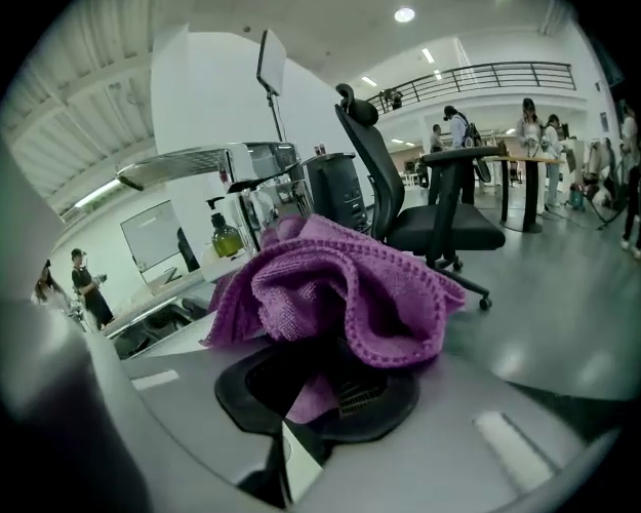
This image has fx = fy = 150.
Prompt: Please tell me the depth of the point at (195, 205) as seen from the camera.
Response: 65.7 centimetres

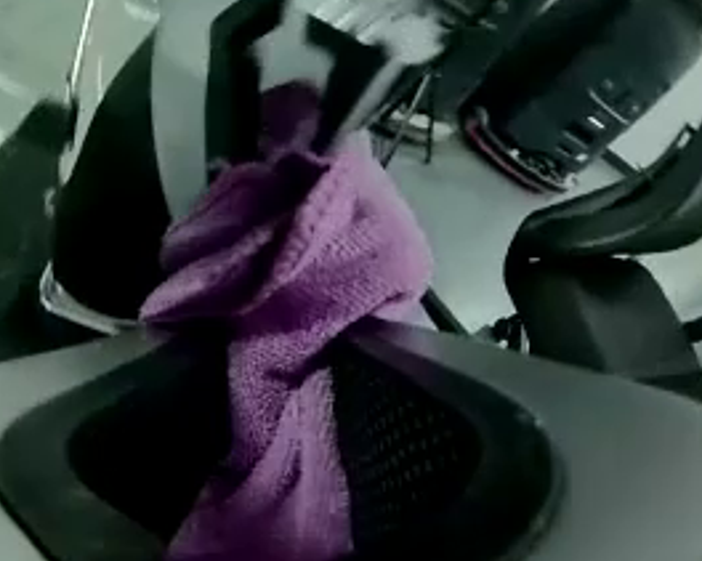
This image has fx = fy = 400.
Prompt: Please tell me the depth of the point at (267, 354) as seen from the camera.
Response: 10.0 centimetres

